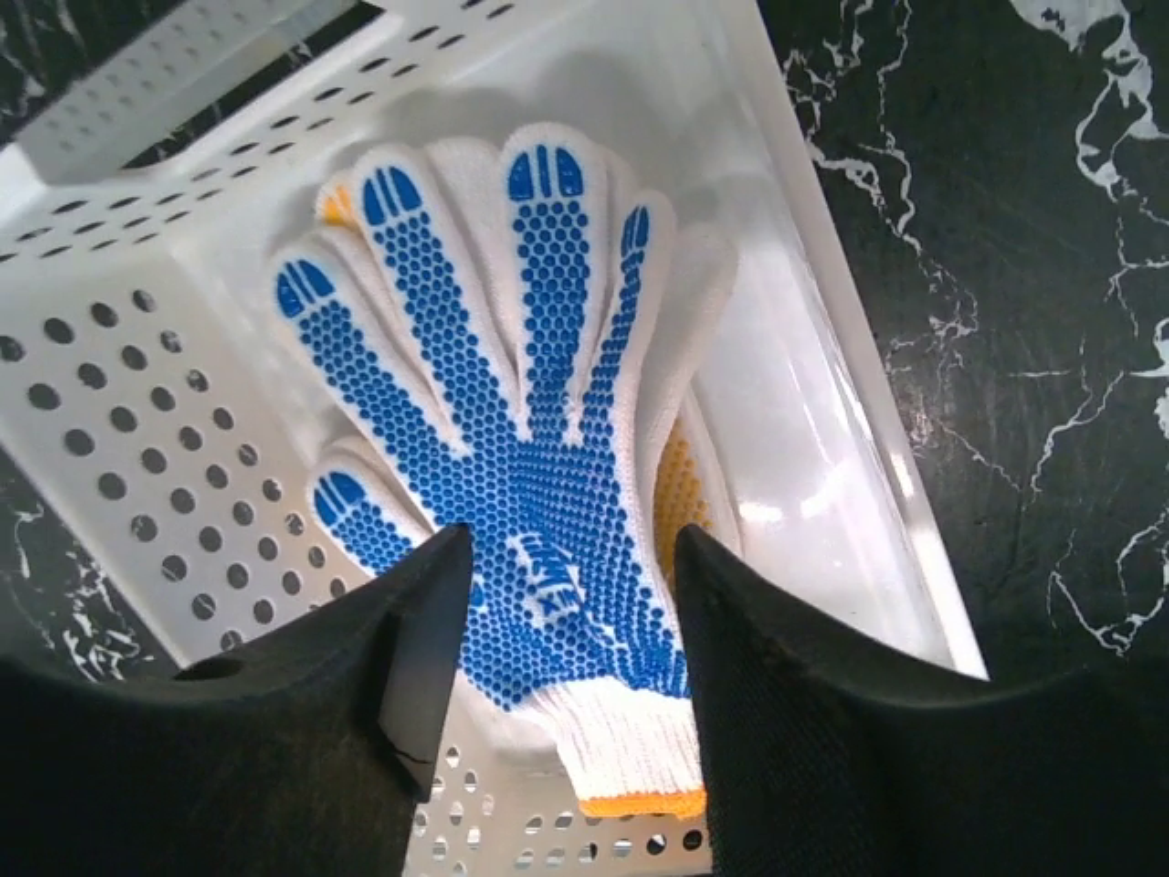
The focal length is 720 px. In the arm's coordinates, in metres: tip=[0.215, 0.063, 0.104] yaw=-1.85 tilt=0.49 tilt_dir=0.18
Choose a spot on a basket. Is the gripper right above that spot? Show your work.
Basket: at (168, 428)
Going straight down, the gripper lands at: (616, 449)
Offset right in the picture ≈ -0.144 m
Offset up in the picture ≈ -0.009 m (measured in the arm's xy plane; from this camera angle, the point appears above the landing spot)
Picture right, in the arm's axes = (cos(yaw), sin(yaw)) = (cos(-1.85), sin(-1.85)) = (-0.276, -0.961)
Picture up, in the arm's axes = (-sin(yaw), cos(yaw)) = (0.961, -0.276)
Move = offset right · picture right + offset up · picture up = -0.144 · (-0.276, -0.961) + (-0.009) · (0.961, -0.276) = (0.031, 0.141) m
Target = tip + move = (0.215, 0.063) + (0.031, 0.141) = (0.246, 0.204) m
Distance to move = √(0.031² + 0.141²) = 0.144 m
Lined up (within 0.02 m)? 0.144 ≥ 0.02, so no
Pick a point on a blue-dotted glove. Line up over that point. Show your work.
Blue-dotted glove: at (477, 333)
Going straight down, the gripper lands at: (616, 449)
Offset right in the picture ≈ -0.043 m
Offset up in the picture ≈ 0.024 m
Picture right, in the arm's axes = (cos(yaw), sin(yaw)) = (cos(-1.85), sin(-1.85)) = (-0.276, -0.961)
Picture up, in the arm's axes = (-sin(yaw), cos(yaw)) = (0.961, -0.276)
Move = offset right · picture right + offset up · picture up = -0.043 · (-0.276, -0.961) + 0.024 · (0.961, -0.276) = (0.035, 0.035) m
Target = tip + move = (0.215, 0.063) + (0.035, 0.035) = (0.250, 0.098) m
Distance to move = √(0.035² + 0.035²) = 0.049 m
Already lined up (within 0.02 m)? 0.049 ≥ 0.02, so no
